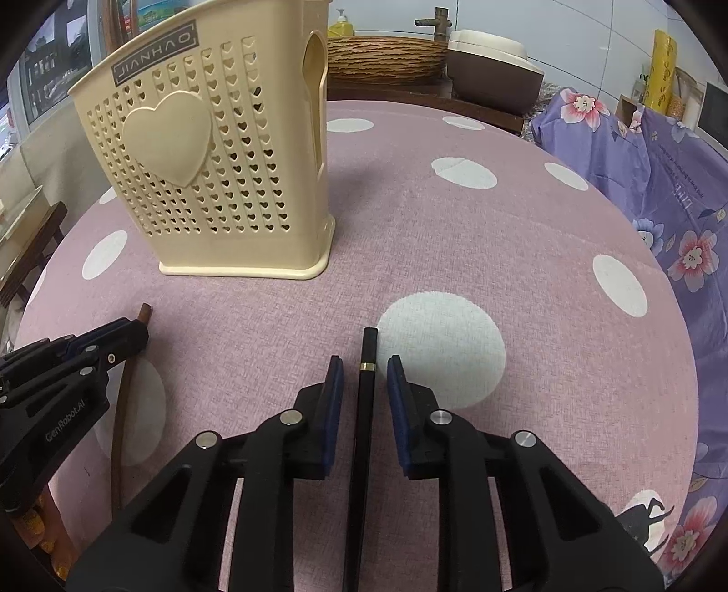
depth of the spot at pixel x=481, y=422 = 11 cm.
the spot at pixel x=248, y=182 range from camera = 12 cm.
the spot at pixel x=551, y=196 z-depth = 24 cm.
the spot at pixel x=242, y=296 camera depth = 16 cm.
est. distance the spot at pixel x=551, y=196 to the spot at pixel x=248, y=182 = 29 cm.
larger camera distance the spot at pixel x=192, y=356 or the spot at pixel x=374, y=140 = The spot at pixel x=374, y=140.
